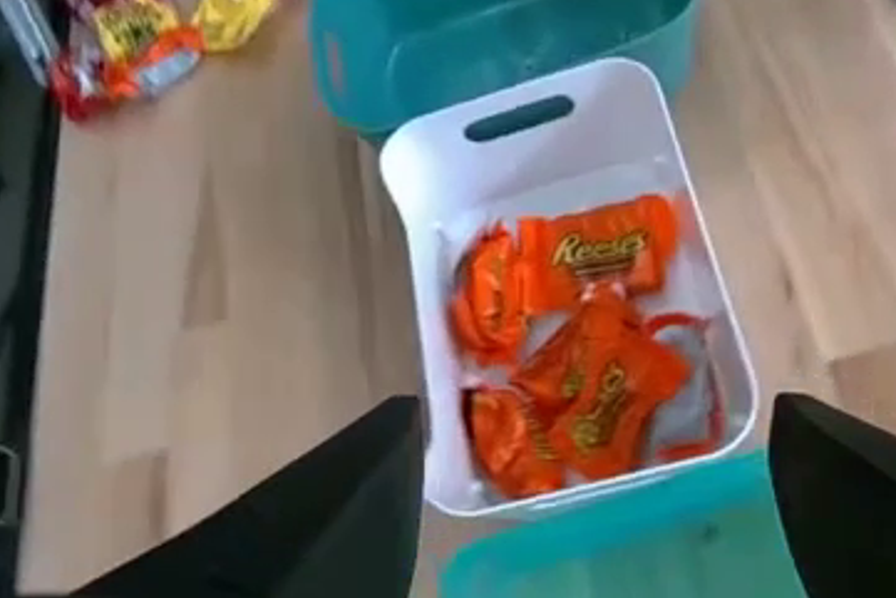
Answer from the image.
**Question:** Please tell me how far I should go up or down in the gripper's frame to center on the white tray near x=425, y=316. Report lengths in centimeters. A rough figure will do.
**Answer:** down: 9 cm

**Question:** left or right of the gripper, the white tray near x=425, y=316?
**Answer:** left

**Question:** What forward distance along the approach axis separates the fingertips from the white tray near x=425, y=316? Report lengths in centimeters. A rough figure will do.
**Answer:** 26 cm

